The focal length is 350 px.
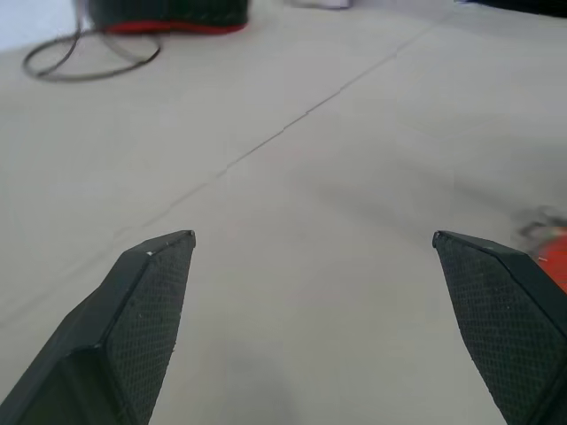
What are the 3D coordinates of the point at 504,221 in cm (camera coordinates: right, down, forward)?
(13.7, 0.5, 21.6)

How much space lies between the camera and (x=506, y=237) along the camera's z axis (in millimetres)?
206

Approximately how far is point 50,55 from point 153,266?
0.49m

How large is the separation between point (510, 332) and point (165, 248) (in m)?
0.07

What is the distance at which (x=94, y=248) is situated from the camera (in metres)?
0.21

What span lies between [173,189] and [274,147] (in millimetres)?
87

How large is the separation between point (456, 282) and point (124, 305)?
0.08 metres

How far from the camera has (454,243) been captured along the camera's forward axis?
0.09 metres

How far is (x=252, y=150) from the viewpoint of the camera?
283 millimetres

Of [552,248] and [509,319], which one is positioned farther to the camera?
[552,248]

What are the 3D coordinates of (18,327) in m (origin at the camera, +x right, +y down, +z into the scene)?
(-0.136, 0.059, 0.177)

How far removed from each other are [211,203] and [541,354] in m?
0.20

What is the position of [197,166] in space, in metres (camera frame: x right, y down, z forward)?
(-0.066, -0.035, 0.268)

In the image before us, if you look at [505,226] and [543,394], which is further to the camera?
[505,226]

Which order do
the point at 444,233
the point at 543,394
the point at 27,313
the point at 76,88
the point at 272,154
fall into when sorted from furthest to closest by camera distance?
the point at 76,88
the point at 272,154
the point at 27,313
the point at 444,233
the point at 543,394

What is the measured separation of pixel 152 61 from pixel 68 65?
100 mm

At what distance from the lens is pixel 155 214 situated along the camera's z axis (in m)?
0.23

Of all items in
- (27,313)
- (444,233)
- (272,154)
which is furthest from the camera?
(272,154)

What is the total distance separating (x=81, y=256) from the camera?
0.21 metres

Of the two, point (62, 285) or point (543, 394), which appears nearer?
point (543, 394)

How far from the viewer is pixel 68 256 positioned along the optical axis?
210 millimetres

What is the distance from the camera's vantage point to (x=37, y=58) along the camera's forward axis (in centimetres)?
42.5

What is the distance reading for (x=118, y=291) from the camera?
6.4cm
